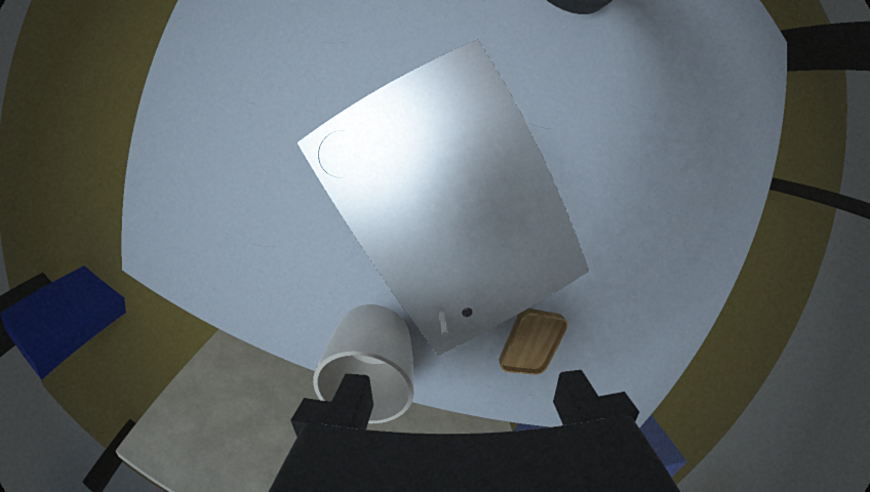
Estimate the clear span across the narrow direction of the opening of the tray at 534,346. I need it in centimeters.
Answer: 5.0
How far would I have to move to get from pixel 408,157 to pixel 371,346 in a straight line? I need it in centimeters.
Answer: 13.6
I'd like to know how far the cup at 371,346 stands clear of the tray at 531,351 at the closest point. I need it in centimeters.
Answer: 9.0
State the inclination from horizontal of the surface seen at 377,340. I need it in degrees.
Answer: 89
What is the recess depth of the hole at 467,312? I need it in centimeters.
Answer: 1.3
